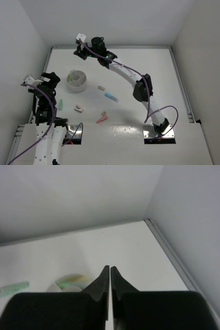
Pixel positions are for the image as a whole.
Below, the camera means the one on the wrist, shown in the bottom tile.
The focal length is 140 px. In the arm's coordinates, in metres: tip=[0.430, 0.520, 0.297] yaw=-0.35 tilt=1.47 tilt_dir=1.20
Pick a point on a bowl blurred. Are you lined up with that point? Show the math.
Bowl blurred: pixel (70, 281)
Going straight down, the gripper lands at: (97, 315)
Error right in the picture ~ -0.080 m
Error up in the picture ~ 0.070 m
Picture right, in the arm's axes = (cos(yaw), sin(yaw)) = (cos(-0.35), sin(-0.35)) = (0.939, -0.343)
Picture up, in the arm's axes = (-sin(yaw), cos(yaw)) = (0.343, 0.939)
Move = error right * picture right + error up * picture up = -0.080 * (0.939, -0.343) + 0.070 * (0.343, 0.939) = (-0.051, 0.093) m
Goal = tip + move = (0.430, 0.520) + (-0.051, 0.093) = (0.379, 0.613) m
Length of the move = sqrt((-0.051)**2 + 0.093**2) = 0.106 m
Lined up (within 0.02 m)? 0.106 >= 0.02, so no
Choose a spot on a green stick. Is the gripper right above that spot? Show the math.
Green stick: pixel (14, 289)
Going straight down, the gripper lands at: (97, 315)
Error right in the picture ~ -0.257 m
Error up in the picture ~ 0.069 m
Picture right, in the arm's axes = (cos(yaw), sin(yaw)) = (cos(-0.35), sin(-0.35)) = (0.939, -0.343)
Picture up, in the arm's axes = (-sin(yaw), cos(yaw)) = (0.343, 0.939)
Move = error right * picture right + error up * picture up = -0.257 * (0.939, -0.343) + 0.069 * (0.343, 0.939) = (-0.218, 0.153) m
Goal = tip + move = (0.430, 0.520) + (-0.218, 0.153) = (0.212, 0.673) m
Length of the move = sqrt((-0.218)**2 + 0.153**2) = 0.266 m
Lined up (within 0.02 m)? 0.266 >= 0.02, so no
